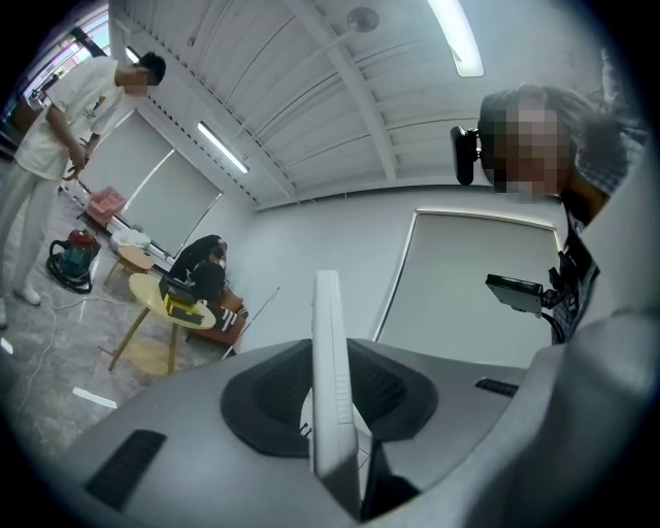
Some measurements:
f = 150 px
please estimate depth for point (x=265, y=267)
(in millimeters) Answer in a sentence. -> Point (x=265, y=267) sits 2352 mm from the camera.
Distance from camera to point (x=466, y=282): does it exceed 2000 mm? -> no
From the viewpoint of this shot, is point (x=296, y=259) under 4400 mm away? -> yes
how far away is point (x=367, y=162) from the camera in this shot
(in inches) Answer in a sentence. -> The camera sees point (x=367, y=162) at a depth of 67.0 in.
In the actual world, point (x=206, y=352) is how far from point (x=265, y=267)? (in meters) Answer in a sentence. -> Measured point to point, point (x=206, y=352) and point (x=265, y=267) are 1.481 m apart.
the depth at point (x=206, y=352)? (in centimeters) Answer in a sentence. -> Point (x=206, y=352) has a depth from the camera of 156.6 cm.
